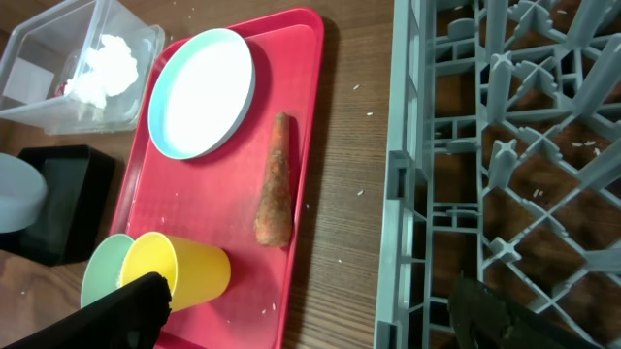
Give the horizontal offset in the image from the fingertips to the plate seen at column 204, row 90. Give it in centimetres. Roughly is fine.
14 left
Align with the cup seen at column 192, row 263: left or right?
left
how far left or right do the fingers have to go to be in line with the red tray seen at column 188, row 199
Give it in centimetres. Roughly is fine.
15 left
Distance from the jaw tips to the red tray along the approach axis? Give it in centimetres. Roughly is fine. Leave out the unit.
28
What is the depth gap between the gripper fingertips and the cup seen at column 192, row 263, along the approach direction only? Give it in centimetres. Roughly is fine. Leave out the unit.
15
How far forward is the plate seen at column 204, row 90, measured from the fingertips along where the gripper points? Give it in centimetres. Roughly is fine. Leave out the unit.
37
